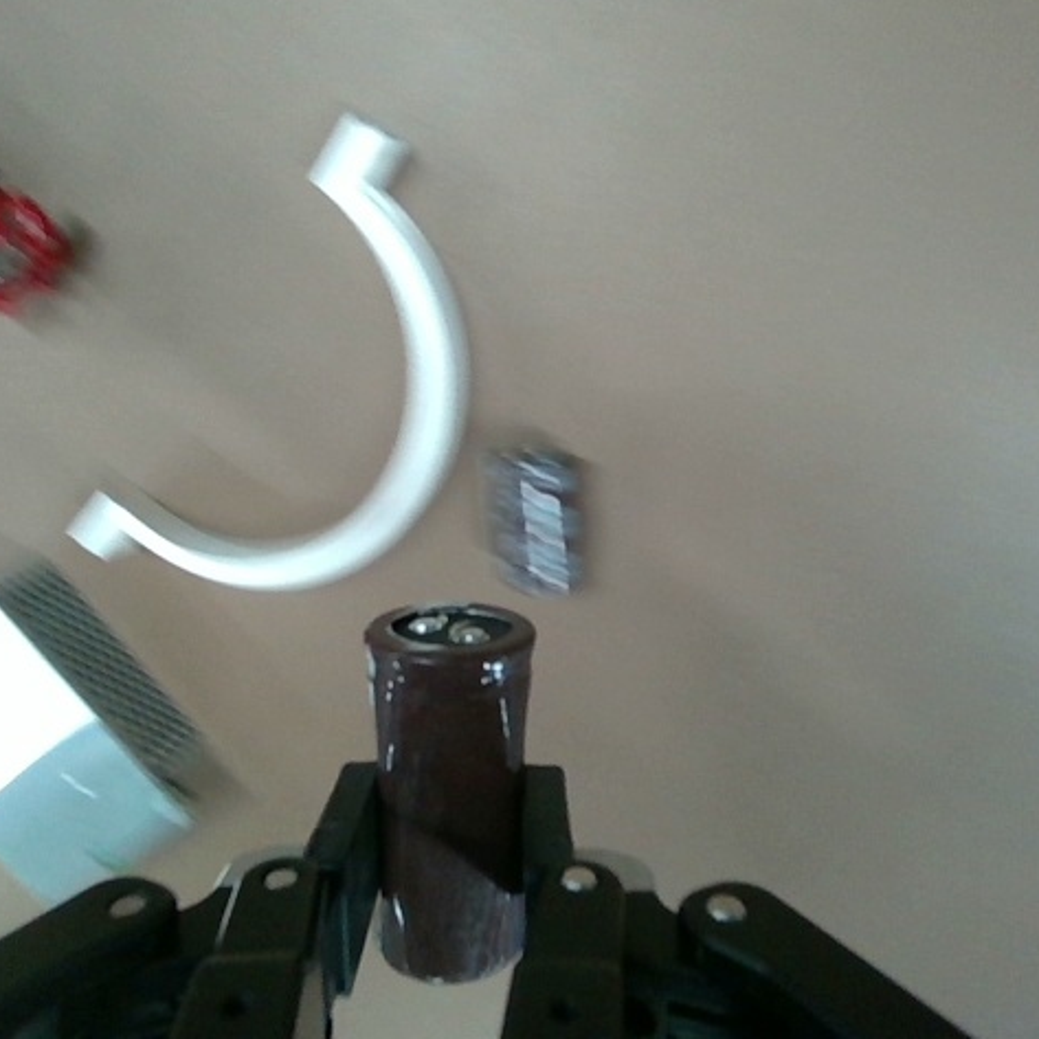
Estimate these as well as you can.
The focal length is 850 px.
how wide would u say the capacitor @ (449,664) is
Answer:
0.025 meters.
